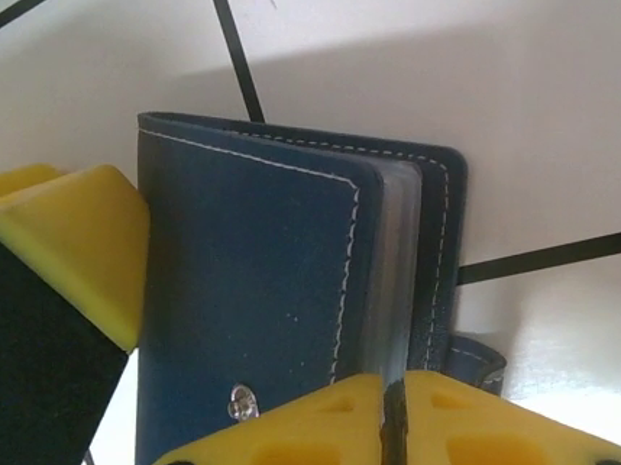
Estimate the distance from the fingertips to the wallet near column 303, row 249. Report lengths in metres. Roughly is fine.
0.03m.
